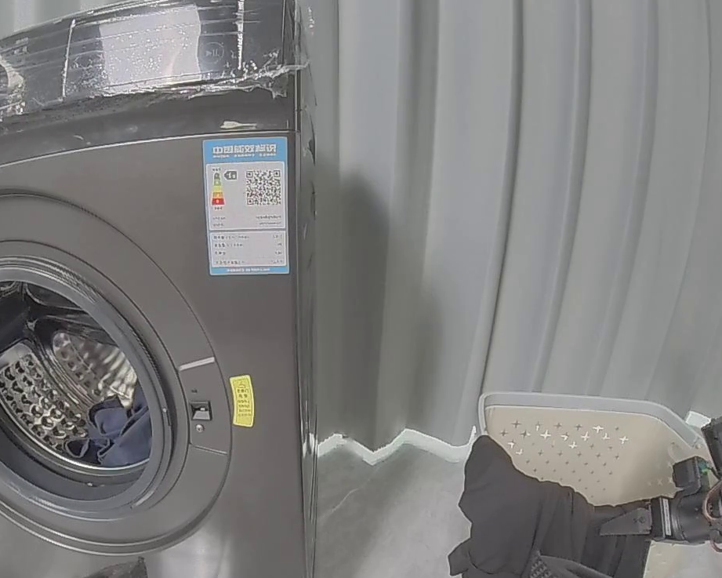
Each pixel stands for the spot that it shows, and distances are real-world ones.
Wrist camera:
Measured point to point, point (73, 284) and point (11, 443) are 31.1cm apart.
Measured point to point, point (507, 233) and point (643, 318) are 50.2cm apart.
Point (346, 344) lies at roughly 100.3cm from the camera.
